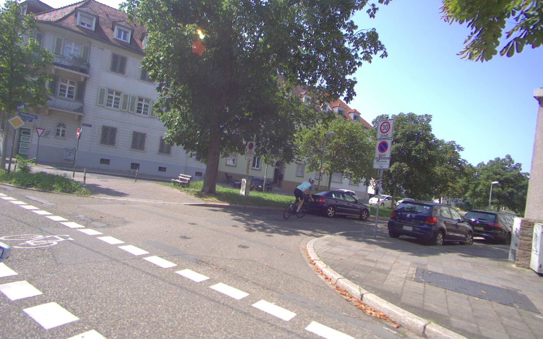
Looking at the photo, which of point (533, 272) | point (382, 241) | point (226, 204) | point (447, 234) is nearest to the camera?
point (533, 272)

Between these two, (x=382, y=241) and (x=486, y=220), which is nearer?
(x=382, y=241)

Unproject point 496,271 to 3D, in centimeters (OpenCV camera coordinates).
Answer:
(495, 201, 618)

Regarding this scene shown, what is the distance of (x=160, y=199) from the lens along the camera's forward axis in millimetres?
12076

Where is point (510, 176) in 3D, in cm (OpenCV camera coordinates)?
(3286, -4, 3866)

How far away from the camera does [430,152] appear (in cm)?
2409

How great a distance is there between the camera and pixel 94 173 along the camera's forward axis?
887 inches

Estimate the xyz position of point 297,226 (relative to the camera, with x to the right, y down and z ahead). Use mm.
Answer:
(826, 1638, 9516)

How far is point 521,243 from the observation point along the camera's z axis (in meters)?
6.56

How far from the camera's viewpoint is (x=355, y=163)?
19726 millimetres

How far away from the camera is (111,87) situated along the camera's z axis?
84.5ft

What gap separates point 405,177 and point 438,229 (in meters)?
20.6

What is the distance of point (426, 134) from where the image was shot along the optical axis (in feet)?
82.6

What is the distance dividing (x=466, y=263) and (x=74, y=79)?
30048 millimetres

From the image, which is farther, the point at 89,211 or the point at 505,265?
the point at 89,211

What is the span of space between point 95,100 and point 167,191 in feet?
54.4

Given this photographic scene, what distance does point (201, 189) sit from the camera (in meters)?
16.6

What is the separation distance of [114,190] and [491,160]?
2013 inches

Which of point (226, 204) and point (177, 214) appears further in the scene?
point (226, 204)

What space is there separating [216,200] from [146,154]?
1780 cm

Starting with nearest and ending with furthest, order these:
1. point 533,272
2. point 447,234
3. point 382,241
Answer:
point 533,272 → point 382,241 → point 447,234

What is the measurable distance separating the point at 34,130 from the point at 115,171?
267 inches

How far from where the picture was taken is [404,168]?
23.2 m
